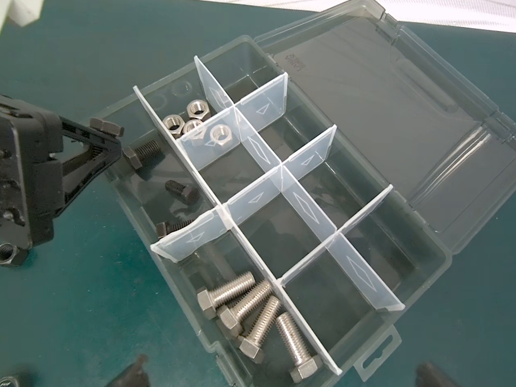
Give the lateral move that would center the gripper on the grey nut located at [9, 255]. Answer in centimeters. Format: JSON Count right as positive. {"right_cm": -25.3}
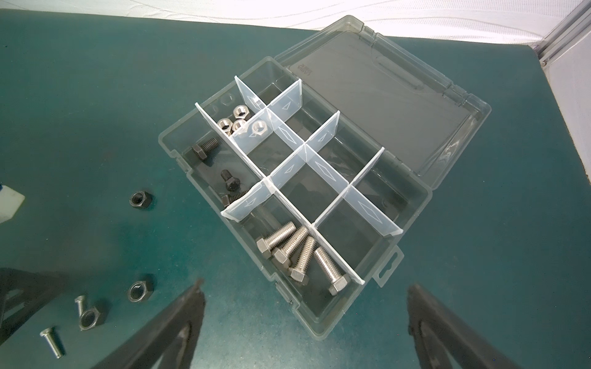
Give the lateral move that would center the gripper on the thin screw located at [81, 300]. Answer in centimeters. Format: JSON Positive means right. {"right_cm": -26.4}
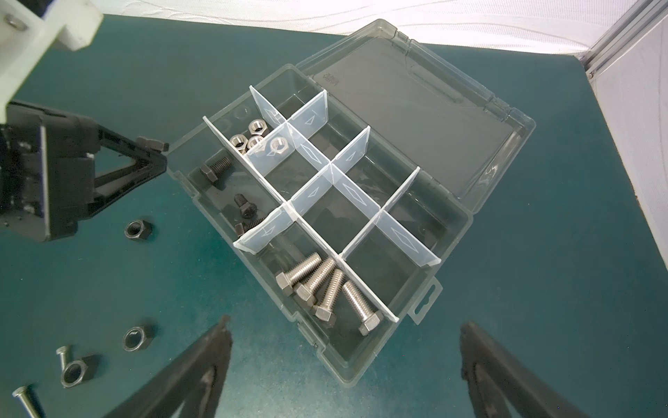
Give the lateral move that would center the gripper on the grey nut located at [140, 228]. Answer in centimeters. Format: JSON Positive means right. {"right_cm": -24.1}
